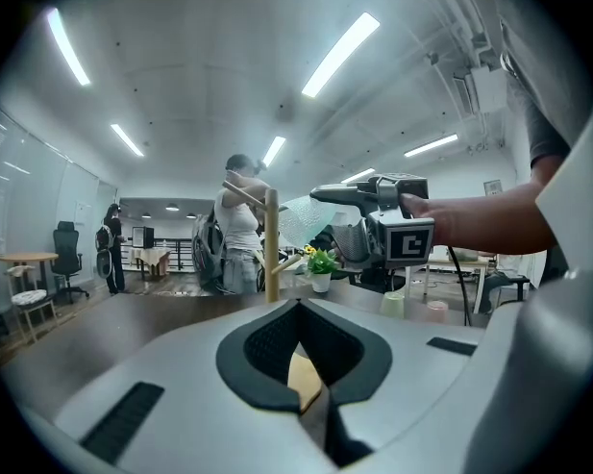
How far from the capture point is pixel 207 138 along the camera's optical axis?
9.521 feet

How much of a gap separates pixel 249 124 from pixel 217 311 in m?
3.669

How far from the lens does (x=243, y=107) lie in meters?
2.178

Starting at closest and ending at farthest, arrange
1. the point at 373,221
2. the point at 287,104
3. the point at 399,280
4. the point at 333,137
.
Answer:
the point at 373,221 → the point at 399,280 → the point at 287,104 → the point at 333,137

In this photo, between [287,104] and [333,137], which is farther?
[333,137]

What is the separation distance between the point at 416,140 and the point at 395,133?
68.8 cm

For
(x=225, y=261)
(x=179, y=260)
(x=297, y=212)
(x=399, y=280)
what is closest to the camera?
(x=297, y=212)

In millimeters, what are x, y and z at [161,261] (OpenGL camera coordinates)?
(-3311, -633, -2793)

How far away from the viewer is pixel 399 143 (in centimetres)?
283.1

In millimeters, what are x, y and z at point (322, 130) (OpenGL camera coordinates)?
(593, 2399, -2775)

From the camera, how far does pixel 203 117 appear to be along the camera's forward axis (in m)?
2.247

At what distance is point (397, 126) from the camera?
2.316 meters

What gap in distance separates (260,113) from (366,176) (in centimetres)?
382.1

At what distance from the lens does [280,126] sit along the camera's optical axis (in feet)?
9.159

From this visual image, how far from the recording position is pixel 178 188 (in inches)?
126.73

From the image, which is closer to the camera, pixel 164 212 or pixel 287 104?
pixel 287 104

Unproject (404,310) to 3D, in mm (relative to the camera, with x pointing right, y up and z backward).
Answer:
(395, -273, -435)

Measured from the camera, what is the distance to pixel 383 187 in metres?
0.168

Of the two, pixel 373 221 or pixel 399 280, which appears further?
pixel 399 280

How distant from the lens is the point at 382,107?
1.927 metres

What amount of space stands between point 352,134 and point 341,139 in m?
0.311

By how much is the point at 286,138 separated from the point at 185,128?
2.519 m

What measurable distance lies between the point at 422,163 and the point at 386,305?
5.307 meters
